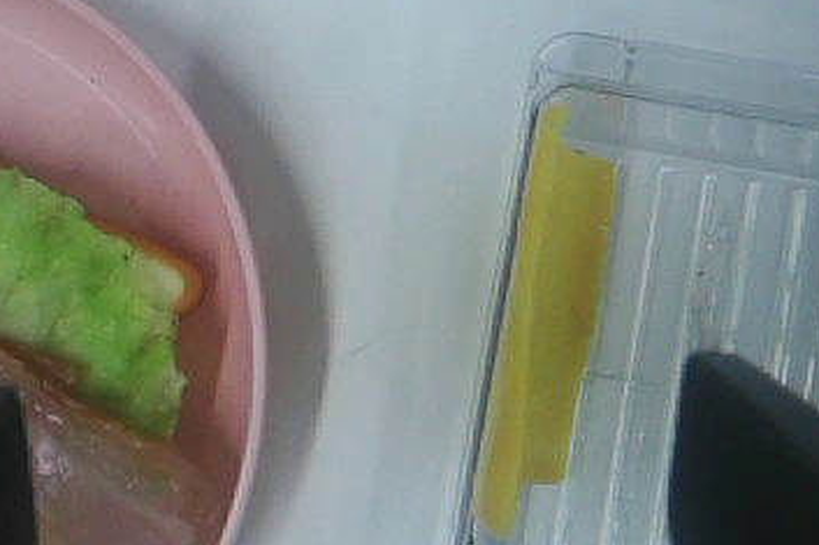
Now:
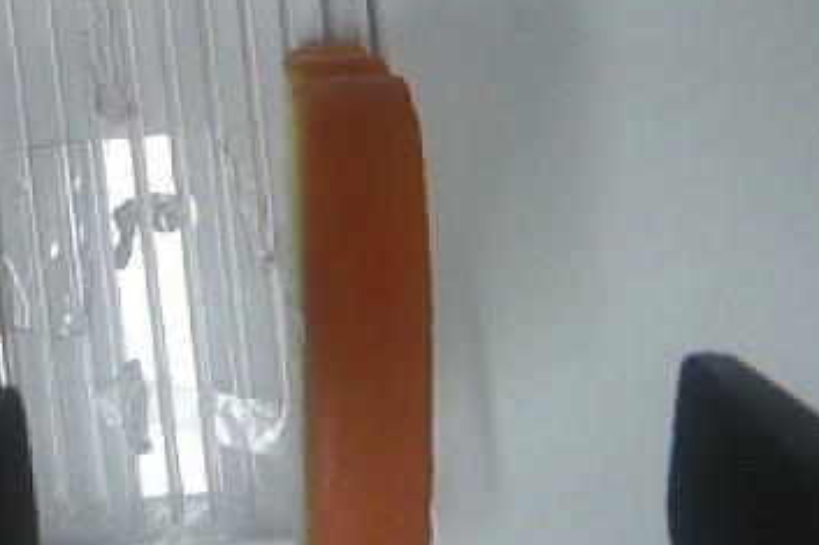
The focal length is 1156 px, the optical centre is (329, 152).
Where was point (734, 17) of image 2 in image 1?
out of view
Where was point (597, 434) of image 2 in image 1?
out of view
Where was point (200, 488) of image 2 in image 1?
out of view
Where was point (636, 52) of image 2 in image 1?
out of view
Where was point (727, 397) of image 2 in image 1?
on the gripper
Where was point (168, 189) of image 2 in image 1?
hidden
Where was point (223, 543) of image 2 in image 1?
out of view
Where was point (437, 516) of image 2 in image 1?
out of view
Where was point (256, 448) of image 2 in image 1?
out of view
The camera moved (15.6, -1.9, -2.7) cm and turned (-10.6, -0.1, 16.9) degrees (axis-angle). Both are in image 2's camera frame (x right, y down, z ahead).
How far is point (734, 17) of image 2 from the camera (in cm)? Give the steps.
Same point in image 1: out of view, so can't triangulate
Estimated depth ≈ 30.1 cm
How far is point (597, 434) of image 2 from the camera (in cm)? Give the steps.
Same point in image 1: out of view, so can't triangulate
Estimated depth ≈ 31.5 cm
